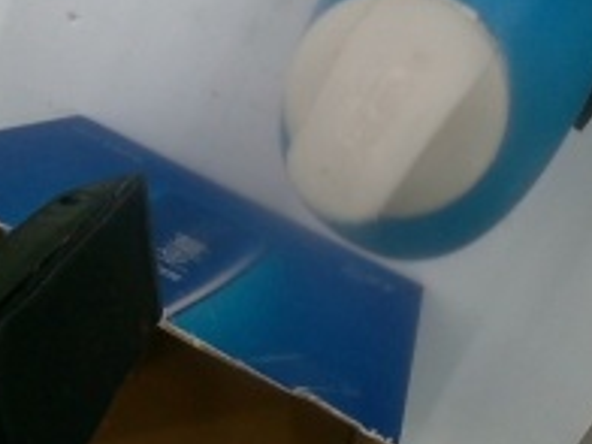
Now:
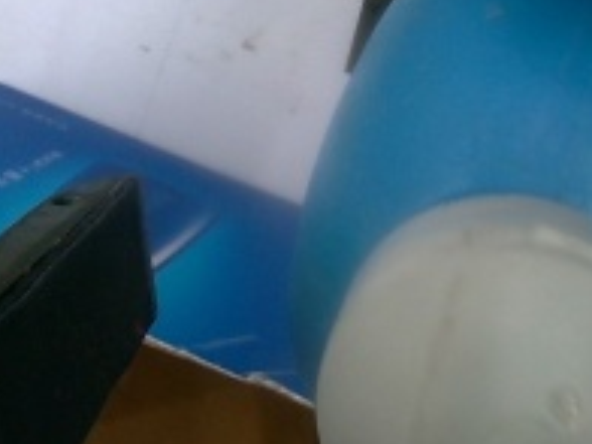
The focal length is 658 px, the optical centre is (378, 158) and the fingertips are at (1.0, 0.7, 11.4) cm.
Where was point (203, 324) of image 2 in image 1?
[255, 341]
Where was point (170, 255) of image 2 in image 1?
[228, 279]
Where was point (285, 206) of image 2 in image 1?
[328, 244]
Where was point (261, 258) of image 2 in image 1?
[304, 289]
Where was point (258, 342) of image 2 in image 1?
[301, 360]
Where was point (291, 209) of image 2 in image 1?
[334, 250]
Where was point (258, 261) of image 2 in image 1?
[302, 292]
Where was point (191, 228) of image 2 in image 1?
[247, 257]
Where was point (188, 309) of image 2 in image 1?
[242, 327]
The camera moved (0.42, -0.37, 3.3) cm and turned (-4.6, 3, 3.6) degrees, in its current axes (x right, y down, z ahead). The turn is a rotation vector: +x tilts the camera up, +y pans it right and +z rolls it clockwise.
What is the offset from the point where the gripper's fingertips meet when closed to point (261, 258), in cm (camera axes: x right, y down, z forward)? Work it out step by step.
In image 1: (304, 289)
Lens distortion: small
With the camera's turn undone = (304, 289) rotated by (4.6, -3, -3.6) degrees = (277, 241)
Disparity in y = 241 - 258 = -17 px
Pixels from centre = 241 - 158 = 83 px
Depth = (focal length · move down - pixels from centre · move ahead) / disparity = (658 · (-0.37) - 83 · 3.3) / (-17) = (-243.46 - 273.9) / (-17) = -517.36 / (-17) = 30.4 cm
Right of the camera = (x - centre x) · depth / focal length = (261 - 378) · 30.4 / 658 = -5.4 cm
Down from the camera = (y - centre y) · depth / focal length = (258 - 158) · 30.4 / 658 = 4.6 cm
From the fingertips = (right, down, depth) - fingertips = (-5.4, 4.6, 30.4) - (1.0, 0.7, 11.4) = (-6.4, 3.9, 19.0) cm
Between the fingers? no
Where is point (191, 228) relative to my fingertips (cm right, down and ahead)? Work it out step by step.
In image 1: (247, 257)
Lens distortion: small
With the camera's turn undone = (247, 257) rotated by (4.6, -3, -3.6) degrees = (217, 213)
Disparity in x = 217 - 191 = 26 px
Pixels from centre = 217 - 378 = -161 px
Depth = (focal length · move right - pixels from centre · move ahead) / disparity = (658 · 0.42 - (-161) · 3.3) / 26 = (276.36 - (-531.3)) / 26 = 807.66 / 26 = 31.1 cm
Right of the camera = (x - centre x) · depth / focal length = (191 - 378) · 31.1 / 658 = -8.8 cm
Down from the camera = (y - centre y) · depth / focal length = (228 - 158) · 31.1 / 658 = 3.3 cm
From the fingertips = (right, down, depth) - fingertips = (-8.8, 3.3, 31.1) - (1.0, 0.7, 11.4) = (-9.8, 2.6, 19.7) cm
Between the fingers? no
